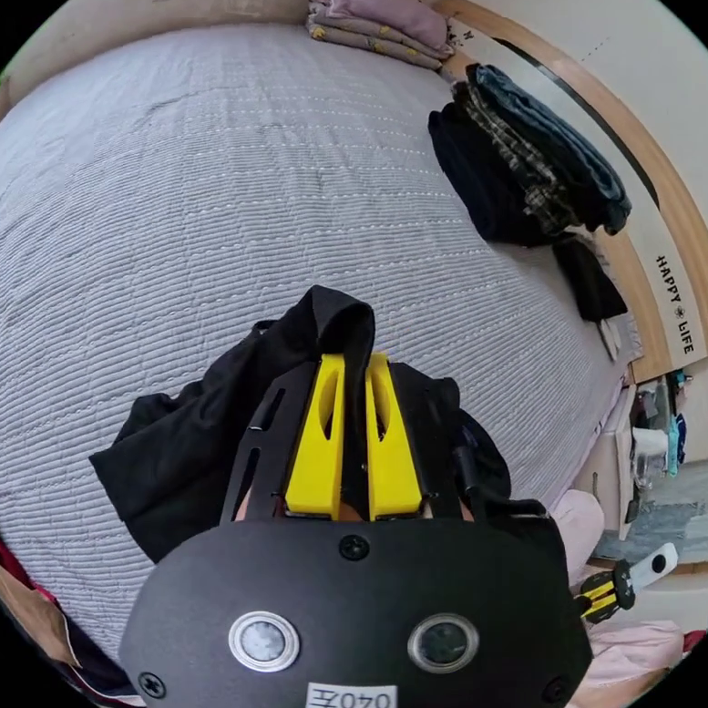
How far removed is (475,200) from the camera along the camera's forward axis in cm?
48.4

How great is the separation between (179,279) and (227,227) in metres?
0.102

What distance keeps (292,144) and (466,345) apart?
0.501 meters

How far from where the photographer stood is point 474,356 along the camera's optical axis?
39.6cm

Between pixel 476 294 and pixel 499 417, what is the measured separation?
226 millimetres

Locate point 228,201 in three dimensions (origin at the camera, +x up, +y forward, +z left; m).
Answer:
(0.229, 0.321, 0.193)

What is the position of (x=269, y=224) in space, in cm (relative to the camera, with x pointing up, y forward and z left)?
(18.9, 33.7, 12.6)

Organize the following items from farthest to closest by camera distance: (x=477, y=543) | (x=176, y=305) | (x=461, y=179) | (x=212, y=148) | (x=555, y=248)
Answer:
1. (x=555, y=248)
2. (x=461, y=179)
3. (x=212, y=148)
4. (x=176, y=305)
5. (x=477, y=543)

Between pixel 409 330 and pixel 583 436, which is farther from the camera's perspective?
pixel 583 436

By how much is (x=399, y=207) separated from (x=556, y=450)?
59.9 centimetres

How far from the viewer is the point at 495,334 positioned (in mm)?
426

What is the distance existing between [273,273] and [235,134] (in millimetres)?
346

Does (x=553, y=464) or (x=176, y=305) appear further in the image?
(x=553, y=464)

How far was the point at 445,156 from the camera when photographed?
51.4cm

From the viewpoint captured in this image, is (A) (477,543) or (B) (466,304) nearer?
(A) (477,543)

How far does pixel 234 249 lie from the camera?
1.017ft

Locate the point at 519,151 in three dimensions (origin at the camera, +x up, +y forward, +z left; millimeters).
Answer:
(437, 376, -358)

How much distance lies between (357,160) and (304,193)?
0.169 metres

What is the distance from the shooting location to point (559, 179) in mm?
341

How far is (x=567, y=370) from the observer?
19.40 inches

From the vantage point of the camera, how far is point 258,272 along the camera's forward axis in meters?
0.314

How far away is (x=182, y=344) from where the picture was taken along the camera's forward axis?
26.0cm

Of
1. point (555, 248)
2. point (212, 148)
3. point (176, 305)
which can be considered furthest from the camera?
point (555, 248)
